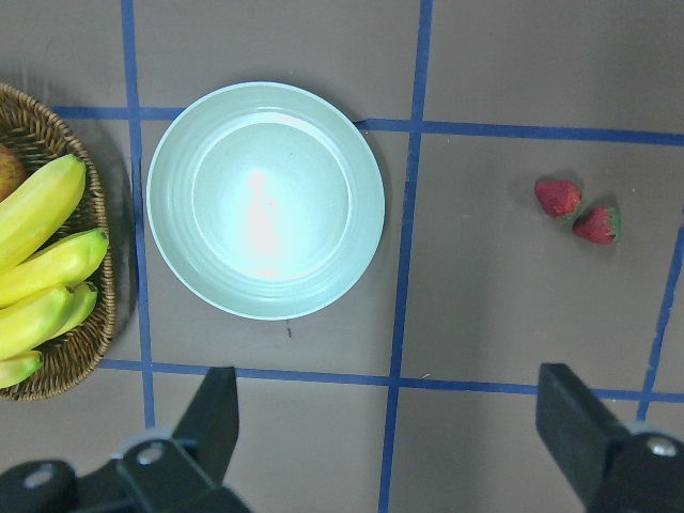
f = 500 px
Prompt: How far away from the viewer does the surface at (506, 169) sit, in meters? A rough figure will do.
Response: Estimated at 0.42 meters.

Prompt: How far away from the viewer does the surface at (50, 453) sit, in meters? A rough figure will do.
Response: Estimated at 0.51 meters.

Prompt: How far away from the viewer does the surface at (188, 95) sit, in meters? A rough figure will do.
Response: Estimated at 0.42 meters.

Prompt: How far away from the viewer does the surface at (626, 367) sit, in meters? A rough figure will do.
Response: Estimated at 0.47 meters.

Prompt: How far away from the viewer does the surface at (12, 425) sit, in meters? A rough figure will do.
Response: Estimated at 0.51 meters.

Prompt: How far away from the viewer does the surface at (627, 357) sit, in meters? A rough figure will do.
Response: Estimated at 0.46 meters.

